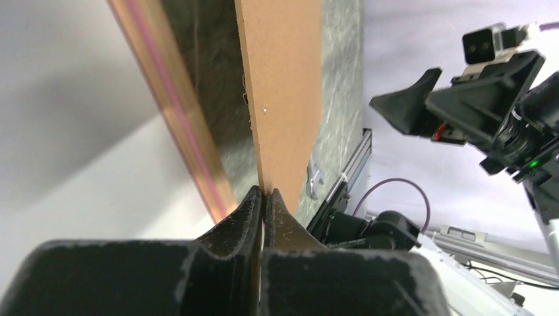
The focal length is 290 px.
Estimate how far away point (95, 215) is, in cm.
17.0
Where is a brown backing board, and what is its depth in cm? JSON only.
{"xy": [140, 14], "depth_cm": 16.7}
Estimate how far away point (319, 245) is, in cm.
7.6
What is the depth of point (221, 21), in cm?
22.7
